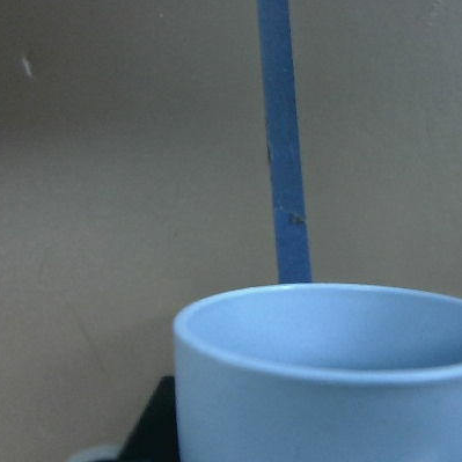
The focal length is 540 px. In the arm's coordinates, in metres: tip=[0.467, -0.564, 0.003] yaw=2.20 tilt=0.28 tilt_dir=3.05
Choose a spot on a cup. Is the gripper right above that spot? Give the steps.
Cup: pixel (343, 403)
Spot straight below the gripper: (344, 388)
Gap right in the picture: about -0.016 m
Gap up in the picture: about 0.013 m, after correcting for the viewing angle (in raw pixels, the point is below the landing spot)
Picture right, in the arm's axes = (cos(yaw), sin(yaw)) = (cos(2.20), sin(2.20)) = (-0.589, 0.808)
Picture up, in the arm's axes = (-sin(yaw), cos(yaw)) = (-0.808, -0.589)
Move = gap right * picture right + gap up * picture up = -0.016 * (-0.589, 0.808) + 0.013 * (-0.808, -0.589) = (-0.001, -0.021) m
New position = tip + move = (0.467, -0.564) + (-0.001, -0.021) = (0.466, -0.585) m
Length of the move = sqrt((-0.001)^2 + (-0.021)^2) = 0.021 m
Lined up (within 0.02 m)? 0.021 >= 0.02, so no
